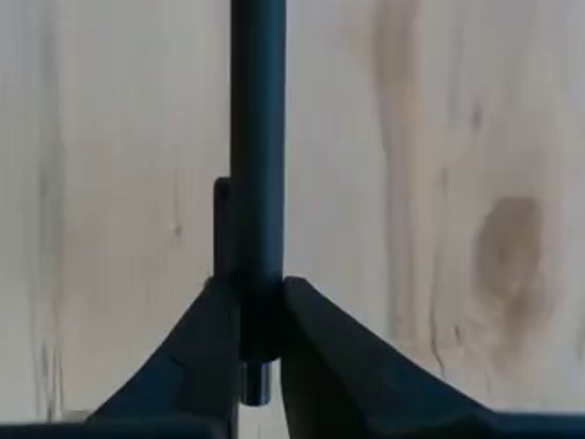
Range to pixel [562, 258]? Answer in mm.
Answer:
151mm
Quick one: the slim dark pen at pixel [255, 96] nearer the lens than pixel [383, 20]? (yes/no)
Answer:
yes
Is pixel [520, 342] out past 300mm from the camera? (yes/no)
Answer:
no
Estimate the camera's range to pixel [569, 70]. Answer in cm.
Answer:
14.8cm
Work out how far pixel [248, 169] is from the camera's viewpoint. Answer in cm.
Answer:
9.2cm
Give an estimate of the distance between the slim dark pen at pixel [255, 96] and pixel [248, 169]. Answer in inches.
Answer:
0.5in
